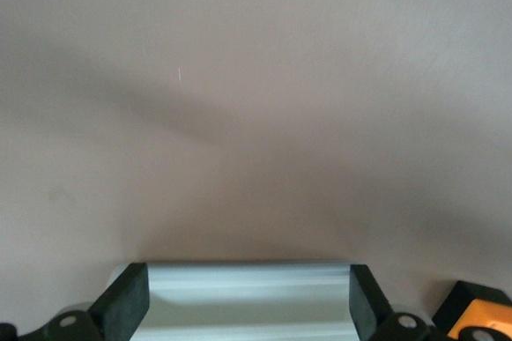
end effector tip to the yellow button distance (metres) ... 0.383
